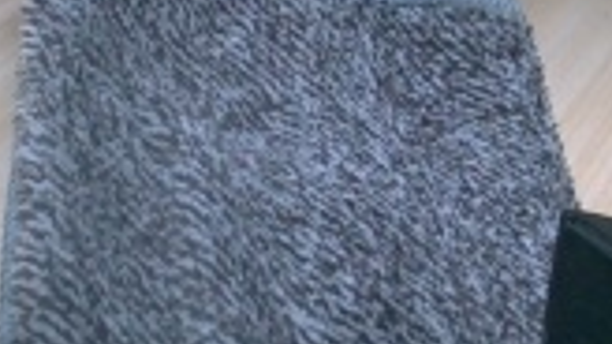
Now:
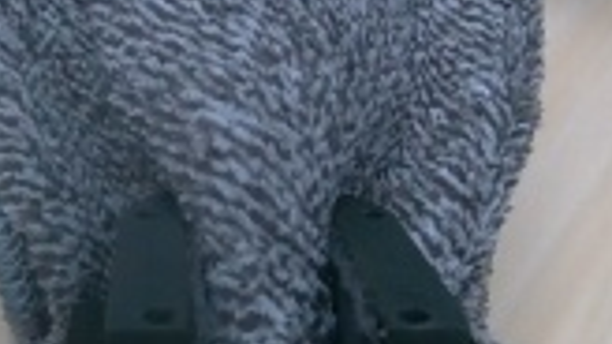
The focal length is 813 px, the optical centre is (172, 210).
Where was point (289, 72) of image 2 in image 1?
moved
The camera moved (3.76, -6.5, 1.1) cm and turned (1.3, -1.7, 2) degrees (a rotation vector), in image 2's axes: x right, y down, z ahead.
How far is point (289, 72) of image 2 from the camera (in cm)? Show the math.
Match in image 1: it moved, so can't triangulate
Estimated depth ≈ 9.7 cm
